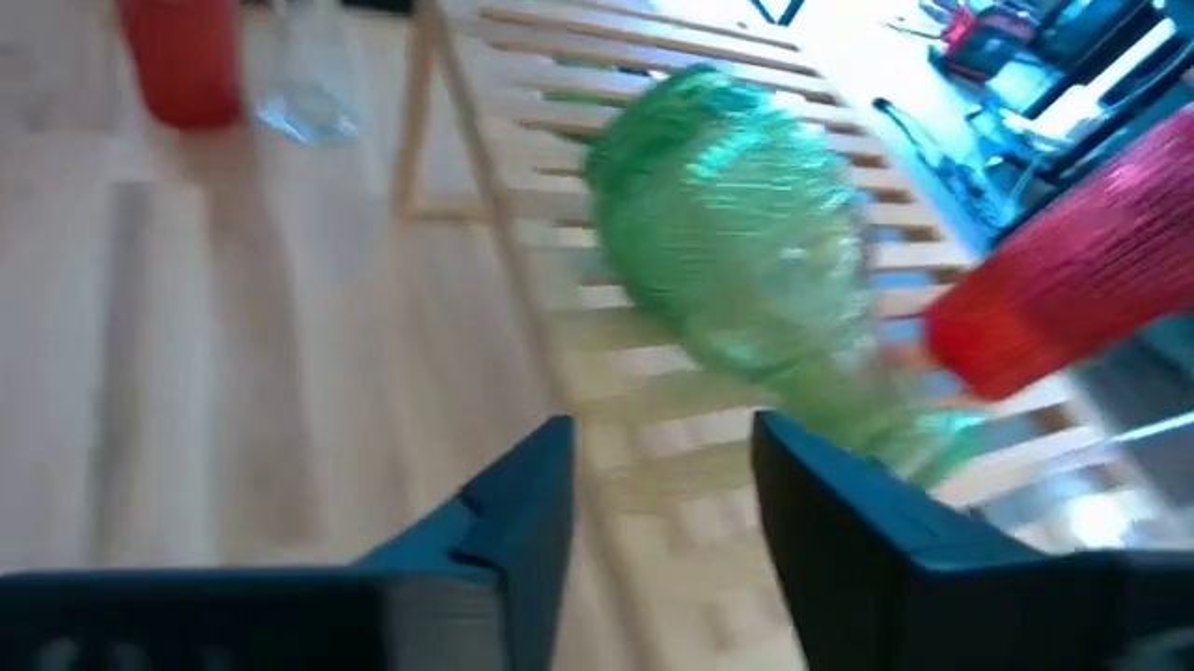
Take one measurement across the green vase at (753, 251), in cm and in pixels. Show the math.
Real span ≈ 12.4 cm
Edges: (642, 98), (919, 481)
Apparent span = √((919 − 642)² + (481 − 98)²) = 473 px
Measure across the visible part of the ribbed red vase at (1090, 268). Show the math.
Real span ≈ 5.4 cm
Edges: (1046, 209), (1136, 328)
Apparent span = √((1136 − 1046)² + (328 − 209)²) = 149 px
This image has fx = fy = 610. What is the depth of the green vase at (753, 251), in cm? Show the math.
Distance from the camera = focal length × real span / apparent span = 610 × 12.4 / 473 = 16.0 cm
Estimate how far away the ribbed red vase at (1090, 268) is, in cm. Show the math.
Distance from the camera = focal length × real span / apparent span = 610 × 5.4 / 149 = 22.1 cm
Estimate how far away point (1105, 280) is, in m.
0.208
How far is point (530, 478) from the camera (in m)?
0.078
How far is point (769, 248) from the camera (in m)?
0.146
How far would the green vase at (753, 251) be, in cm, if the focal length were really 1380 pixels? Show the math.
Distance from the camera = focal length × real span / apparent span = 1380 × 12.4 / 473 = 36.2 cm
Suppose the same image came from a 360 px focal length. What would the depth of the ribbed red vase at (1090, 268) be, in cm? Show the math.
Distance from the camera = focal length × real span / apparent span = 360 × 5.4 / 149 = 13.0 cm
